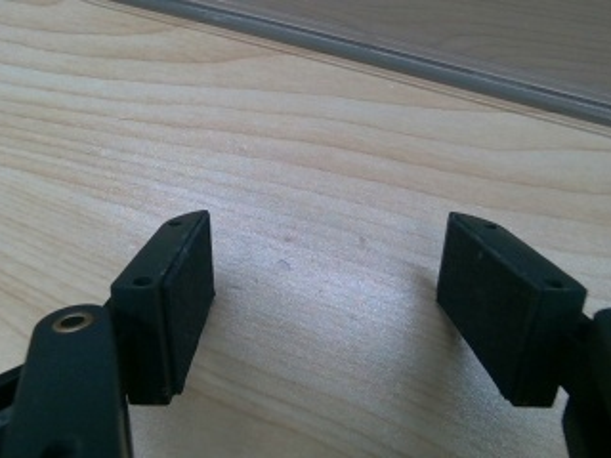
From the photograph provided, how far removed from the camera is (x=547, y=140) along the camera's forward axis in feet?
0.46

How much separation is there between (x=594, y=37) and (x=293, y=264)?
0.498 ft

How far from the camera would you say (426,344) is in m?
0.10

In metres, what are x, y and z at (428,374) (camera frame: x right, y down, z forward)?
(0.030, 0.035, 0.101)

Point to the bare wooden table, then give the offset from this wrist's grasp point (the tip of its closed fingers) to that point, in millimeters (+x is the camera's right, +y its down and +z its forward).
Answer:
(319, 134), offset (-1, -37, 24)

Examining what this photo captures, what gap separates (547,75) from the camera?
153 mm

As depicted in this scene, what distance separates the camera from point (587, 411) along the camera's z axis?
0.06m

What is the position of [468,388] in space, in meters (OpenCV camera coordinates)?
(0.039, 0.038, 0.100)

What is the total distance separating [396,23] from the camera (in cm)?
16.3

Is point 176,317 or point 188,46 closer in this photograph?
point 176,317

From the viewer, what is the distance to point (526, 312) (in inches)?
2.64

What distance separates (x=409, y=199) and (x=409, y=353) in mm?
46

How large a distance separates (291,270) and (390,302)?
28 mm

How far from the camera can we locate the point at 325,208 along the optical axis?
0.12m

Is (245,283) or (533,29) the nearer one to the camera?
(245,283)

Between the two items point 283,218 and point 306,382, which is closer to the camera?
point 306,382

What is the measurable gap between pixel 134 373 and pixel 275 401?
4.1 centimetres

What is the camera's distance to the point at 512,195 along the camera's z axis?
0.13 metres
